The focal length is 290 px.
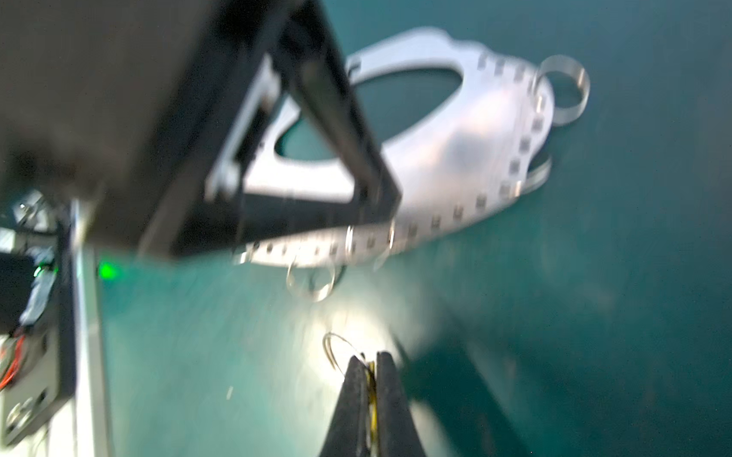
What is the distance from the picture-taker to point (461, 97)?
13.9 centimetres

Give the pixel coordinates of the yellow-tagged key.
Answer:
[373, 385]

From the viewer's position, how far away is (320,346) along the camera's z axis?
0.469 ft

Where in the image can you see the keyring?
[327,348]

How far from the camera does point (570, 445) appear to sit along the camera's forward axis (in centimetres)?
10.0

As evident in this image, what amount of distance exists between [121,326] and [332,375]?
0.171 meters

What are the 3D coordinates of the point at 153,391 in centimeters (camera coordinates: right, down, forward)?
(-12.7, 9.0, 18.2)

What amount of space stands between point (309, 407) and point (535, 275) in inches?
4.39

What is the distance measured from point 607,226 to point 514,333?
5.0 centimetres

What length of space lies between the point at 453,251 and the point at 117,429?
0.225 m

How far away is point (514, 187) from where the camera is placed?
4.77 inches

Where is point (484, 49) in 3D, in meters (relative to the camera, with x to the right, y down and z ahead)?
(0.061, -0.086, 0.141)

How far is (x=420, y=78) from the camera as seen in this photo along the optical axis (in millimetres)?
153

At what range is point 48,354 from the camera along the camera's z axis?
0.714 ft

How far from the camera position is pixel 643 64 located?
0.112 m

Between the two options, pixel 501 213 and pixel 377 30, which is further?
pixel 377 30

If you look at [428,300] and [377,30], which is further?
[377,30]

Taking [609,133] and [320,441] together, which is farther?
[320,441]

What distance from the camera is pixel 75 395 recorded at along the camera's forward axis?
20.9 cm
